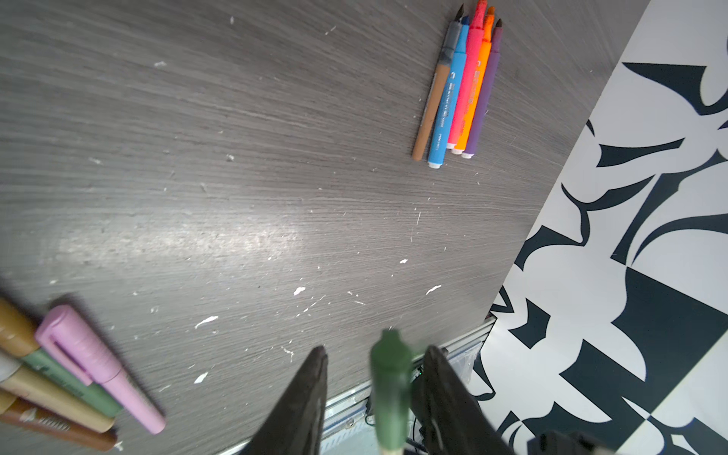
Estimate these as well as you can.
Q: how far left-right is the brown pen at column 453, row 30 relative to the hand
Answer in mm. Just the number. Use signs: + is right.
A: 69
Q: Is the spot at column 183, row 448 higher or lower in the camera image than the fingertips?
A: lower
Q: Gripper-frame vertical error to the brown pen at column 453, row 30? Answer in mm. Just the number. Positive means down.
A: -123
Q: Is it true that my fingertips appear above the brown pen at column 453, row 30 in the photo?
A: no
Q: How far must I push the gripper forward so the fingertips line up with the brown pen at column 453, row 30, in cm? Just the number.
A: 19.3
